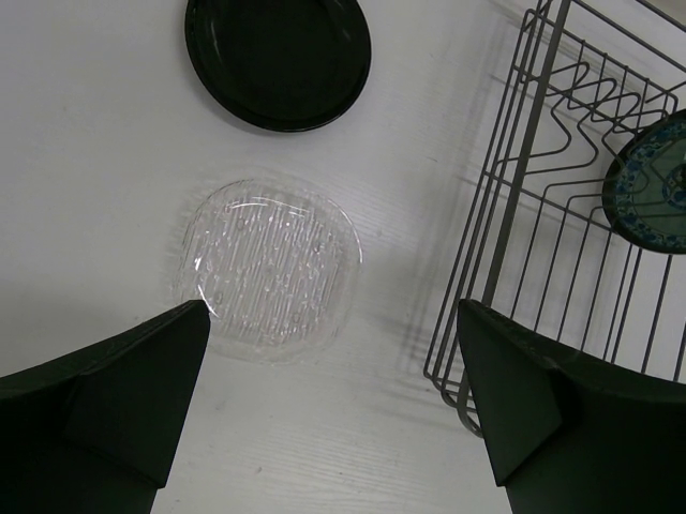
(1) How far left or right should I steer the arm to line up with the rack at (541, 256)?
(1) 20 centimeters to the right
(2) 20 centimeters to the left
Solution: (1)
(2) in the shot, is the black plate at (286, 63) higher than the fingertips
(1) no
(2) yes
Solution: (2)
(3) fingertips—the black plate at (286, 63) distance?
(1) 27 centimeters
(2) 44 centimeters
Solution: (1)
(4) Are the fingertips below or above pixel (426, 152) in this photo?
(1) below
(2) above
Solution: (1)
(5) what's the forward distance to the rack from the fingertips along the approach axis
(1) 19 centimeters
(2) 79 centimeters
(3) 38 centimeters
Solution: (1)
